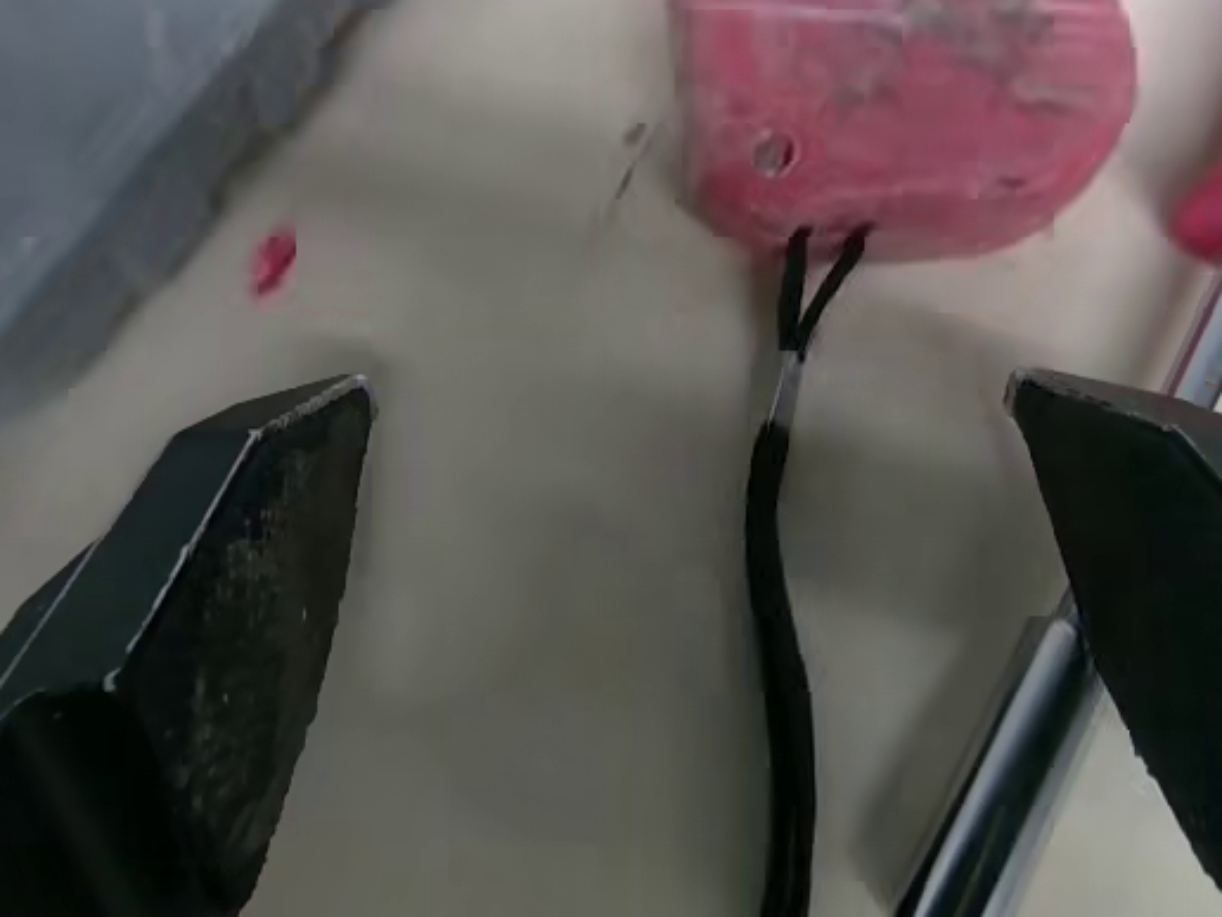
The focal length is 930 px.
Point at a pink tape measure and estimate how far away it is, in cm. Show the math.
Location: (896, 53)
Endpoints: (676, 61), (1133, 61)
Span in pixels = 1133 - 676 = 457 px
Actual span ≈ 6.1 cm
Depth = focal length * actual span / span in pixels = 930 * 6.1 / 457 = 12.4 cm
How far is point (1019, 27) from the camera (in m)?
0.12
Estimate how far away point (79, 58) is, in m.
0.13
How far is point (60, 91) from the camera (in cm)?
12.9
